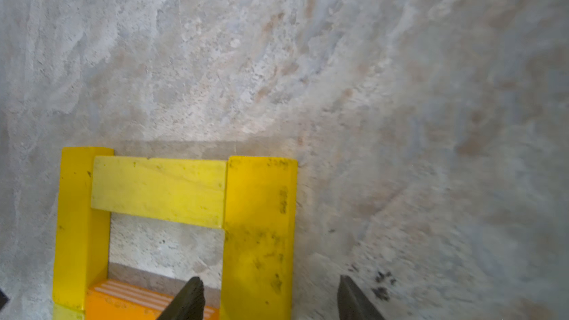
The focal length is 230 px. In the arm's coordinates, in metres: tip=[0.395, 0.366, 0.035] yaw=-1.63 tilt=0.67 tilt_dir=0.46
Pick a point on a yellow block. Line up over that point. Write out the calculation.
Yellow block: at (258, 232)
Going straight down, the gripper lands at: (270, 283)
Offset right in the picture ≈ -0.005 m
Offset up in the picture ≈ 0.020 m
Picture right, in the arm's axes = (cos(yaw), sin(yaw)) = (cos(-1.63), sin(-1.63)) = (-0.059, -0.998)
Picture up, in the arm's axes = (-sin(yaw), cos(yaw)) = (0.998, -0.059)
Move = offset right × picture right + offset up × picture up = -0.005 × (-0.059, -0.998) + 0.020 × (0.998, -0.059) = (0.020, 0.004) m
New position = tip + move = (0.395, 0.366) + (0.020, 0.004) = (0.415, 0.370) m
Distance to move = √(0.020² + 0.004²) = 0.02040 m
Lined up already (within 0.02 m)? 0.02040 ≥ 0.02, so no
